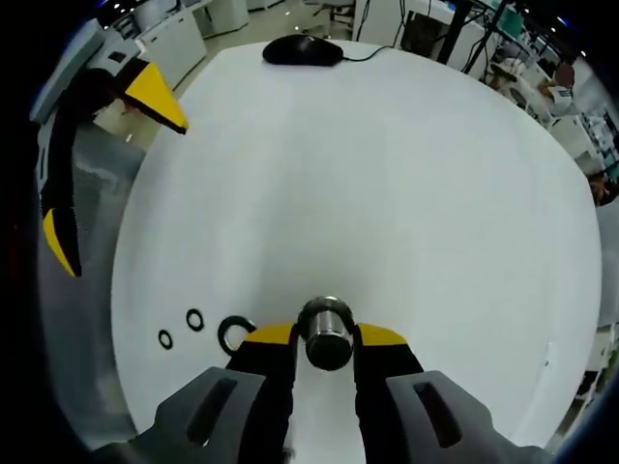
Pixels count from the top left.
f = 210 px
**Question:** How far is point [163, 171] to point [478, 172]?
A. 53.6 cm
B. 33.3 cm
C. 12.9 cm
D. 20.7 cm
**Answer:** B. 33.3 cm

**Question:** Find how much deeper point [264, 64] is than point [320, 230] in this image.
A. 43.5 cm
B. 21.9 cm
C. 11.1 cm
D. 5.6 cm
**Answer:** D. 5.6 cm

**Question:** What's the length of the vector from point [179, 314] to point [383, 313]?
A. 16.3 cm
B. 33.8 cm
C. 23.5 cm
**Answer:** A. 16.3 cm

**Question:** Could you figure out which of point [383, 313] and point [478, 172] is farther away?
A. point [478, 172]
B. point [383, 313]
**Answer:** A. point [478, 172]

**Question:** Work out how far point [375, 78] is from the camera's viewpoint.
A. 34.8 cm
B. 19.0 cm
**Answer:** B. 19.0 cm

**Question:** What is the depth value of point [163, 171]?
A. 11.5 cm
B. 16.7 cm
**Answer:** B. 16.7 cm

